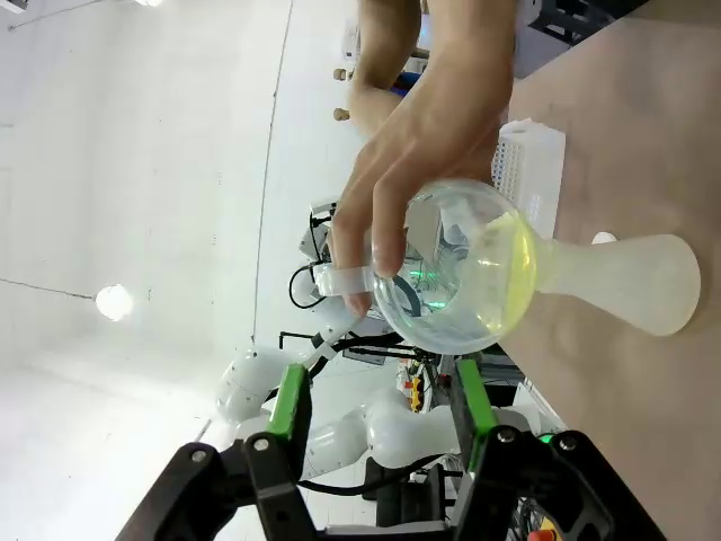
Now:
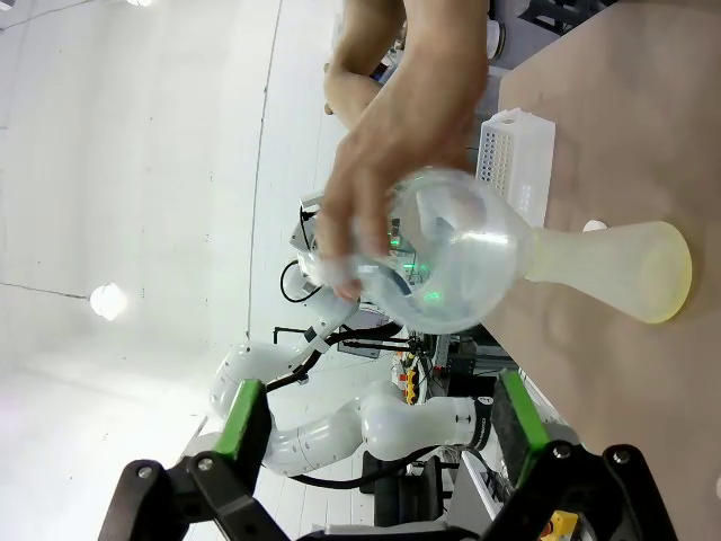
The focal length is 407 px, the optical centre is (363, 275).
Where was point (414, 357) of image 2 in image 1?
[419, 365]
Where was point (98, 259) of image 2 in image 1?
[104, 260]
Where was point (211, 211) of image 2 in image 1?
[218, 214]
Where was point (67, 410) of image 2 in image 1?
[69, 410]
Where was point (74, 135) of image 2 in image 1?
[83, 136]
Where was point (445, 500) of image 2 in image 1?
[447, 508]
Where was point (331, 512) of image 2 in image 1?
[332, 517]
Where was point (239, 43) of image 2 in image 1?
[249, 47]
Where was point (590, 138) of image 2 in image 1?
[600, 150]
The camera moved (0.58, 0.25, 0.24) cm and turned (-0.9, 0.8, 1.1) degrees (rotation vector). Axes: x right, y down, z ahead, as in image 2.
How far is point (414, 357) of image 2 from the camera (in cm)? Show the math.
Match in image 1: (419, 365)
Lens distortion: small
With the camera's turn undone = (419, 365) rotated by (0.9, -0.8, -1.1) degrees = (415, 357)
Parallax in x = 415 - 414 = 1 px, too small to triangulate
Estimated depth ~ 226.0 cm
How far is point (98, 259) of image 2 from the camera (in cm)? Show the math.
Match in image 1: (104, 260)
Lens distortion: too large to triangulate
Estimated depth ~ 389.6 cm
